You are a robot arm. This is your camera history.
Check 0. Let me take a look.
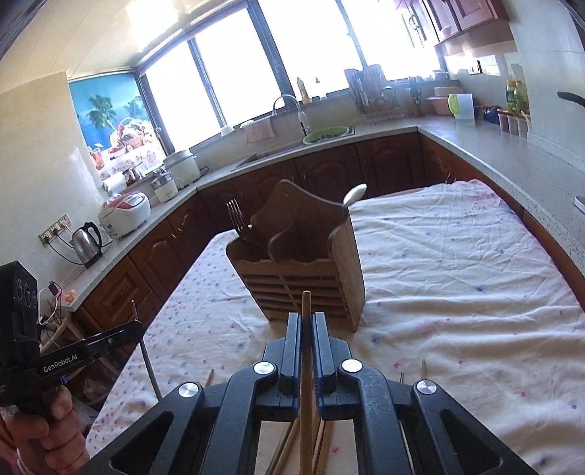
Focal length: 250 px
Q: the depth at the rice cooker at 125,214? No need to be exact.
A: 111 cm
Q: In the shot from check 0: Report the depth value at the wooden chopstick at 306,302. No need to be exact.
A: 13 cm
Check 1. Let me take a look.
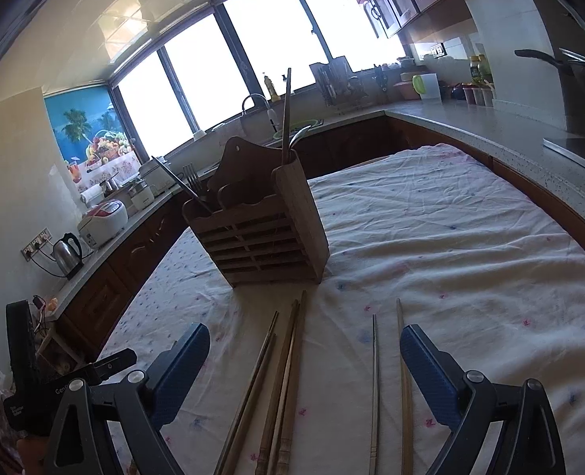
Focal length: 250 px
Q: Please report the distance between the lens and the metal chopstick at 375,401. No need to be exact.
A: 14 cm
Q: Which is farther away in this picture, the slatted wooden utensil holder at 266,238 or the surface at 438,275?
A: The slatted wooden utensil holder at 266,238
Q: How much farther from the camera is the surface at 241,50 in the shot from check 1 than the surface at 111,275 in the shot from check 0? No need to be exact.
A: 69 cm
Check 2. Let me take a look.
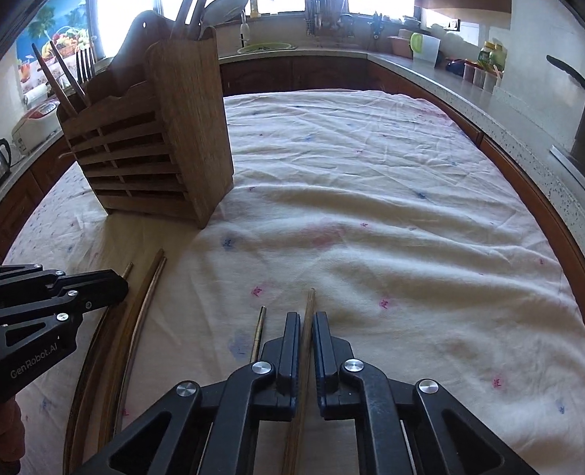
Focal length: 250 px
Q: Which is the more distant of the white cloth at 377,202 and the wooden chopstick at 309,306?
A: The white cloth
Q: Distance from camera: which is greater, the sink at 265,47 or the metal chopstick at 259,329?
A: The sink
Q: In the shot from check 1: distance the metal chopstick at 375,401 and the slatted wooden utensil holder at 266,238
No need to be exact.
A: 19 cm
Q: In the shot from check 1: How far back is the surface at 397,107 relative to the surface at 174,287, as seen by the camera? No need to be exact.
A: 64 cm
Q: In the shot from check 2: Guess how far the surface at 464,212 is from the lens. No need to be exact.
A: 18 cm
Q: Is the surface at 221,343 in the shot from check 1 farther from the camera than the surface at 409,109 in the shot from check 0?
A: No
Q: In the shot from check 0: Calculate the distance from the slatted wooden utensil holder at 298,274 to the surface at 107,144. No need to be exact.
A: 216 cm
